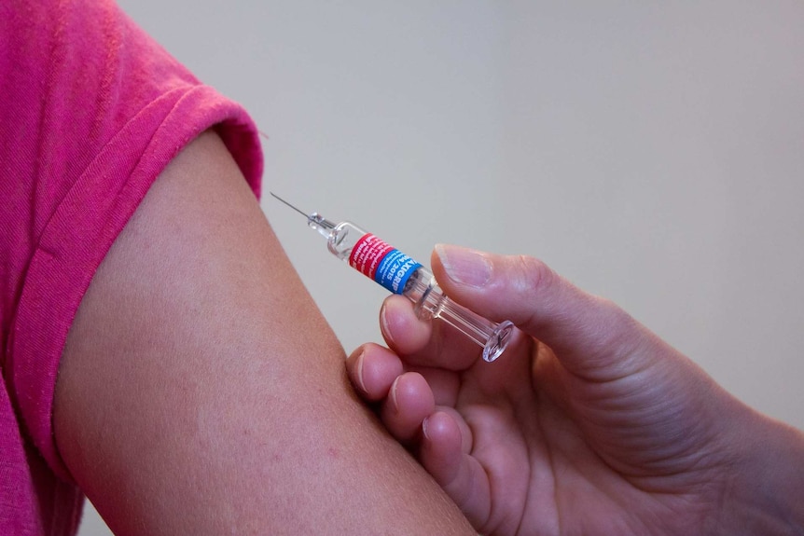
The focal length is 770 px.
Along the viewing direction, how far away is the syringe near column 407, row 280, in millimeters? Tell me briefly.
Looks like 218 mm.
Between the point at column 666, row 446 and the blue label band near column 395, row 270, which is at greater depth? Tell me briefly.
Probably the point at column 666, row 446.
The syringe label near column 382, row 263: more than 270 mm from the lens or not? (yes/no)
No.
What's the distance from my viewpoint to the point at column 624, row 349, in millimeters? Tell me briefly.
The camera is 237 mm from the point at column 624, row 349.
